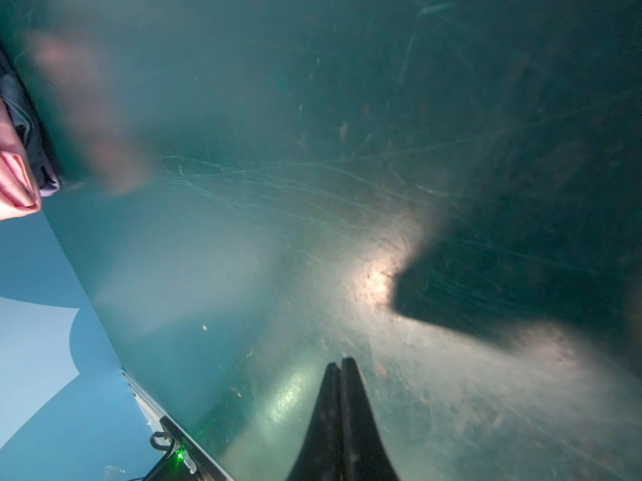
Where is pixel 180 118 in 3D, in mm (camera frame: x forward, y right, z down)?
(135, -70, -57)

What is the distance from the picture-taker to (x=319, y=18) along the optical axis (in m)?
0.077

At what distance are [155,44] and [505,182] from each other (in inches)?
6.10

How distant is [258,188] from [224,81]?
42 mm

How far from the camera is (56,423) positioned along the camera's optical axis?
1.900 ft

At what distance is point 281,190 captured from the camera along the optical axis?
0.112m

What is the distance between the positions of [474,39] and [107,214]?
1.063 ft

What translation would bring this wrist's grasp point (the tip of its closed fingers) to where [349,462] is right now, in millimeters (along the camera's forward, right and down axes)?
(-37, 2, -2)

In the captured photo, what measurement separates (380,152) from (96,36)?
184 mm

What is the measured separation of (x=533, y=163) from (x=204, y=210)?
14.9cm

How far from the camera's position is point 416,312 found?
0.095 metres

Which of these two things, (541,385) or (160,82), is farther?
(160,82)

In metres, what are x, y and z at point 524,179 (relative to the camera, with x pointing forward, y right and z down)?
(0.062, 0.049, -0.014)

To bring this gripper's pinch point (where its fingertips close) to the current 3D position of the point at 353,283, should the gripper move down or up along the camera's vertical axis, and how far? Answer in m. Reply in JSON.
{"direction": "up", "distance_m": 0.030}

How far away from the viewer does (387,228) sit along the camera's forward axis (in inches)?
3.52

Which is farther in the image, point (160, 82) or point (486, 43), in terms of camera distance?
point (160, 82)

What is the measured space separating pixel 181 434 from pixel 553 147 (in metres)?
0.583

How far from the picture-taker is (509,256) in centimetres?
7.0

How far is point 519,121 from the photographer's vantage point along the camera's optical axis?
0.058 meters

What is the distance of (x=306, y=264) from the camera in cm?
12.1

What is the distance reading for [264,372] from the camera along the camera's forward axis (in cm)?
19.0

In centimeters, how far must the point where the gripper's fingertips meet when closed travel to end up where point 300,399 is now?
9.0

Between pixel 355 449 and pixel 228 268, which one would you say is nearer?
pixel 355 449

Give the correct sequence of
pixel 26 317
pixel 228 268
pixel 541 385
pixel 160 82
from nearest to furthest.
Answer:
pixel 541 385, pixel 160 82, pixel 228 268, pixel 26 317

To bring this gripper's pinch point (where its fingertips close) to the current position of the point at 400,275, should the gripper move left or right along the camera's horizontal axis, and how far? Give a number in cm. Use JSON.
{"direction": "right", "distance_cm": 2.4}

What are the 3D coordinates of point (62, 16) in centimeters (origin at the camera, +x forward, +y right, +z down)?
(17.2, -16.2, -13.2)

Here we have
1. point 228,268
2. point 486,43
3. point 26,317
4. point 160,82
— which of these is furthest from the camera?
point 26,317
